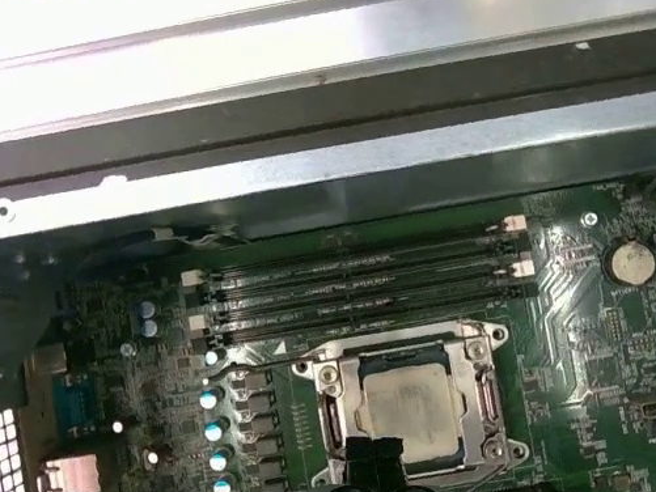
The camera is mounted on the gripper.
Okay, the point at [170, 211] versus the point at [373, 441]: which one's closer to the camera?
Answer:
point at [170, 211]
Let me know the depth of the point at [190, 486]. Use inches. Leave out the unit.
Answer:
9.6
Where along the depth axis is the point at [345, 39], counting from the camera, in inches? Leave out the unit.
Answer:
11.1
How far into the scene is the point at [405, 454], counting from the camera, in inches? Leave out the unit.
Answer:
9.1
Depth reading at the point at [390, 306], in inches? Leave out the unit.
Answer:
9.6
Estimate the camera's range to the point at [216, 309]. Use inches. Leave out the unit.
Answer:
9.6
